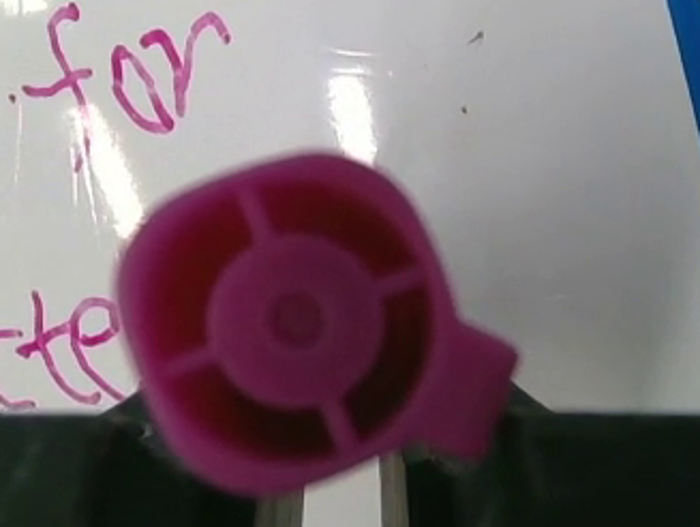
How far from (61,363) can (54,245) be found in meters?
0.033

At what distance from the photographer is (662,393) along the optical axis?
0.183 m

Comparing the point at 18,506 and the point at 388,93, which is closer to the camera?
the point at 18,506

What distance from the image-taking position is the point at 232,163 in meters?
0.188

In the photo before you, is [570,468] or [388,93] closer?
[570,468]

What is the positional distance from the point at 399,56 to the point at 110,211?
80mm

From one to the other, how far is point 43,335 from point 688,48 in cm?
16.8

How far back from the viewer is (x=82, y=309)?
0.213m

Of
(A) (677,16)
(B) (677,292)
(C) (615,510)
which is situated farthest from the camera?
(B) (677,292)

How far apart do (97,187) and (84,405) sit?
0.202ft

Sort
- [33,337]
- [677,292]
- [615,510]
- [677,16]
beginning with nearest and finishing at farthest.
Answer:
[615,510]
[677,16]
[677,292]
[33,337]

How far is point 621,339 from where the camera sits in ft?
0.595

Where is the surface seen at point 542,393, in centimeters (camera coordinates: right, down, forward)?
(4.3, 2.9, 19.0)

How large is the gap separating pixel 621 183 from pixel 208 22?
9.3cm

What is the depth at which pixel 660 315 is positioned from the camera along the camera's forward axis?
17.7 centimetres

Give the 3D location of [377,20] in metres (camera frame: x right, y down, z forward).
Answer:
(0.006, -0.050, 0.168)

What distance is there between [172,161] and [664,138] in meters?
0.107

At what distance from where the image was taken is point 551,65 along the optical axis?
0.163 metres

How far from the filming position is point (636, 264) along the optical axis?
0.174 metres

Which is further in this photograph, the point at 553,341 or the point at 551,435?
the point at 553,341

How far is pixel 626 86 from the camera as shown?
161 millimetres

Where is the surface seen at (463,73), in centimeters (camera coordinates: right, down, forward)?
(2.3, -3.9, 16.8)

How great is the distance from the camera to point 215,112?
18.5 centimetres
